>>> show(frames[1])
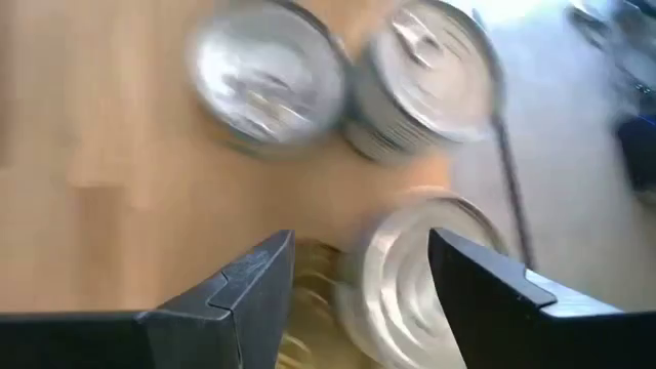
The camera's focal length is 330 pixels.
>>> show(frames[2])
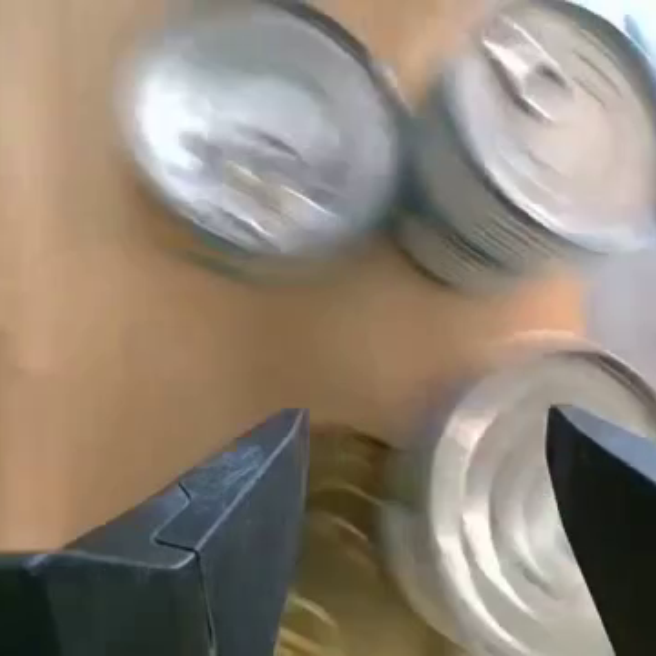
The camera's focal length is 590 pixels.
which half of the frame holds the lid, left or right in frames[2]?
right
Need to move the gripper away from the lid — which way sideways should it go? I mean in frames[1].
left
